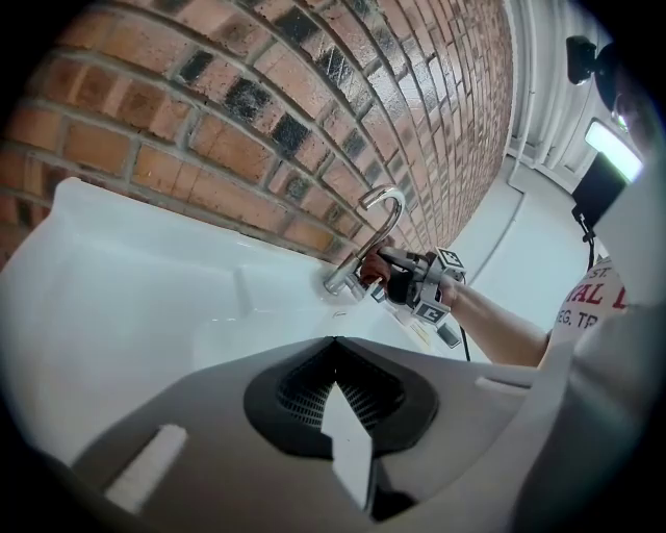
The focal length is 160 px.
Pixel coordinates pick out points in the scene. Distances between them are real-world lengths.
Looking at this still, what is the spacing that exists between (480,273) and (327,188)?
62.95 inches

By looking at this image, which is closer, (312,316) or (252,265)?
(252,265)

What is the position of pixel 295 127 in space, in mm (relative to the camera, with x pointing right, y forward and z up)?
(-54, 172, 190)

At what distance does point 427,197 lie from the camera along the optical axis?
49.3 centimetres

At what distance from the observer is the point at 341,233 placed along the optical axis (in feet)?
1.228

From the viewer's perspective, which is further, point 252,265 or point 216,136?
point 252,265

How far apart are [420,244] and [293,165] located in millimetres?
764

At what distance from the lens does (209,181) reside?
15.9cm

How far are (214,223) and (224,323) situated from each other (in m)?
0.145

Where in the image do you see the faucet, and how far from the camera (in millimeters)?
(341, 275), 364 millimeters

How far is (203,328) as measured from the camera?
0.147 metres

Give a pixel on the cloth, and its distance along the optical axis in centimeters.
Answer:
(376, 272), 30.2 centimeters

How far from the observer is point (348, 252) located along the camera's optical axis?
440 mm

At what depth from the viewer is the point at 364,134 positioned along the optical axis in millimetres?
230

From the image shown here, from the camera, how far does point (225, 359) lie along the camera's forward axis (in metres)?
0.147

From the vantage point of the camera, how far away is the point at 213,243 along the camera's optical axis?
0.649 ft

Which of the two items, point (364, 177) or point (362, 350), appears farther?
point (364, 177)

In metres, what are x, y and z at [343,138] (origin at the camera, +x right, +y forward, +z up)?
(0.017, 0.219, 0.210)

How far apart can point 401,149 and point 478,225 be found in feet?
4.953
